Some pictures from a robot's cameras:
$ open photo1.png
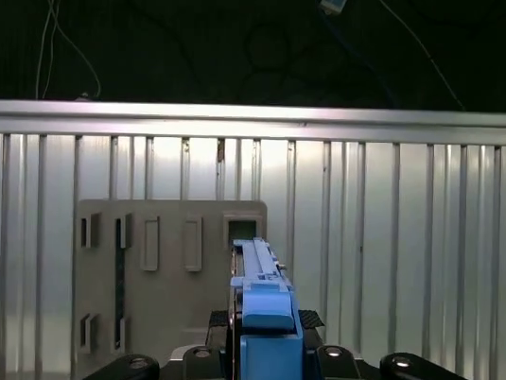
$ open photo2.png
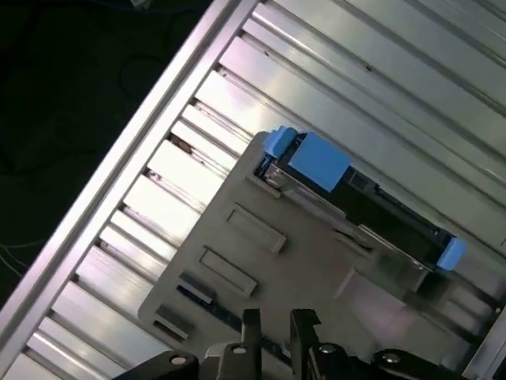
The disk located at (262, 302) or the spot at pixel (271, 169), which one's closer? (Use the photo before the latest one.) Should be the disk located at (262, 302).
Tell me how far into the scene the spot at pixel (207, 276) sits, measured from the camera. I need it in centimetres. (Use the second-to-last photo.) 40.9 cm or so.
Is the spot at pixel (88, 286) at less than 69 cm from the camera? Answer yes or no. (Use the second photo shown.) Yes.
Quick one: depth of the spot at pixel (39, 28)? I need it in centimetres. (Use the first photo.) That's 120.3 cm.
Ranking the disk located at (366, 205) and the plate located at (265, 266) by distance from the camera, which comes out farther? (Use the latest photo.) The plate, I'd say.
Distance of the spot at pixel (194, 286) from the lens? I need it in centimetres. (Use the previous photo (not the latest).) That's 40.8 cm.
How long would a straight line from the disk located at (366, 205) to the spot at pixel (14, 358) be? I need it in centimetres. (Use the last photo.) Looks like 35.0 cm.
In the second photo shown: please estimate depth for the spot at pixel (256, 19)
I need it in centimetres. About 34.6 cm.
